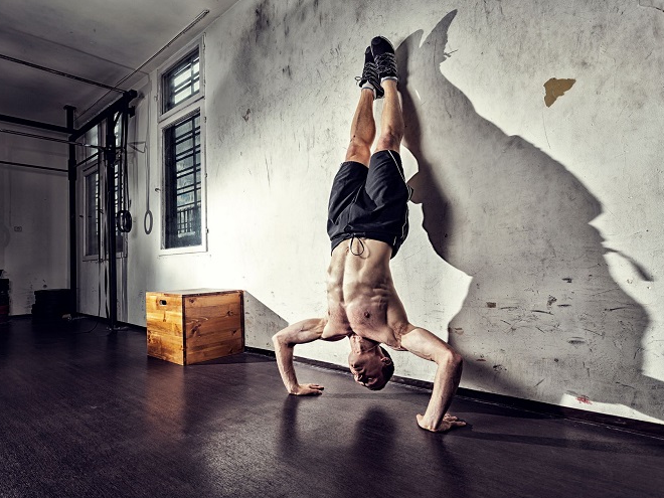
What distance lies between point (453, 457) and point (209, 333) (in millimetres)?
2437

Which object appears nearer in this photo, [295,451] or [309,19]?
[295,451]

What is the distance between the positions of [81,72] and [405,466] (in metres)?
6.27

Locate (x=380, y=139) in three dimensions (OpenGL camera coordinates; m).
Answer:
(0.30, 0.67, -2.55)

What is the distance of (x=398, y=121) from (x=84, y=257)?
6.44m

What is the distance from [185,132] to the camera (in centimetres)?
496

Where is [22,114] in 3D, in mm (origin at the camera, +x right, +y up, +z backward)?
(-5190, 2260, -6713)

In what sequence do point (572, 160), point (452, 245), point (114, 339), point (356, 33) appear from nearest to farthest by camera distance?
point (572, 160)
point (452, 245)
point (356, 33)
point (114, 339)

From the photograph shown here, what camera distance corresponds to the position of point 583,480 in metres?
1.49

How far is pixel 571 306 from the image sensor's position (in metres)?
2.10

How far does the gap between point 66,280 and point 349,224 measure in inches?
277

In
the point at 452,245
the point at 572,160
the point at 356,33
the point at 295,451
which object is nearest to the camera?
the point at 295,451

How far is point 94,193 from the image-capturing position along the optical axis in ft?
22.7

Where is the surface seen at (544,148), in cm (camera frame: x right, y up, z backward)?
(110, 52, -219)

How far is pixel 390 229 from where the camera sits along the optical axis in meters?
2.31

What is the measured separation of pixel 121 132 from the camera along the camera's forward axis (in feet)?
19.5

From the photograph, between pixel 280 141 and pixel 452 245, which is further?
pixel 280 141

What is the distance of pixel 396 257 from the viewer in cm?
277

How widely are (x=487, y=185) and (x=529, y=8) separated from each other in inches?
37.5

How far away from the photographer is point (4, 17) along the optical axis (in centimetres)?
419

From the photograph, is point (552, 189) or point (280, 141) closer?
point (552, 189)

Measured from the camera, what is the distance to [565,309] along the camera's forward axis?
2.12 meters

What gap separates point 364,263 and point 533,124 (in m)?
1.15
